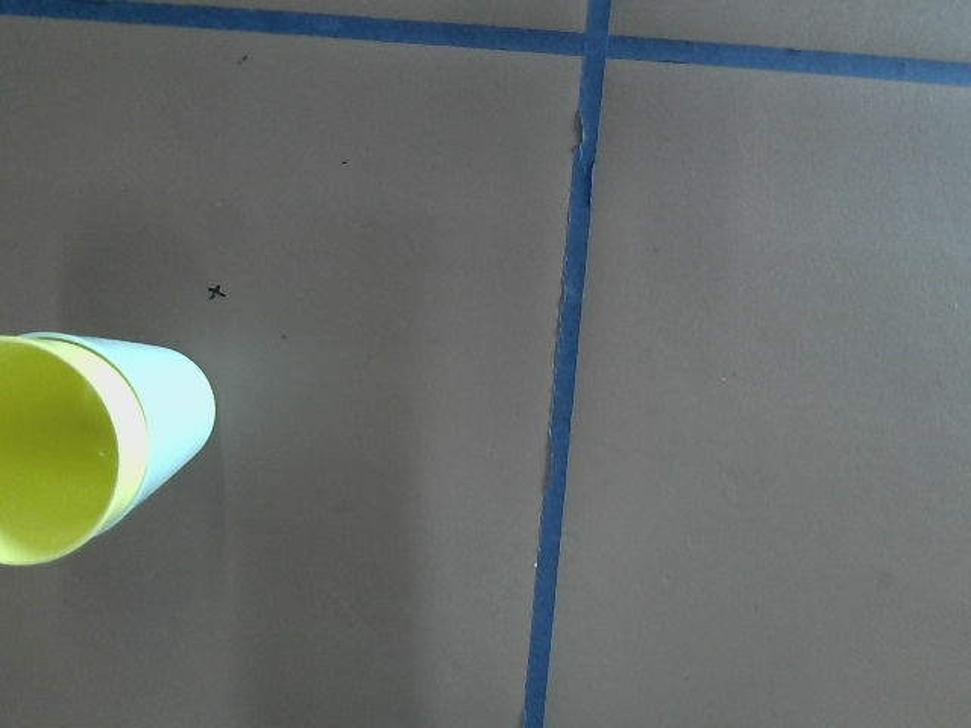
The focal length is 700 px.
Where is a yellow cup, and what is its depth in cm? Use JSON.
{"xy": [72, 417], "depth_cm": 31.1}
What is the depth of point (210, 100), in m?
0.32
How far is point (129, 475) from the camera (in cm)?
24.0
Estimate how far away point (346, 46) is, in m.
0.32
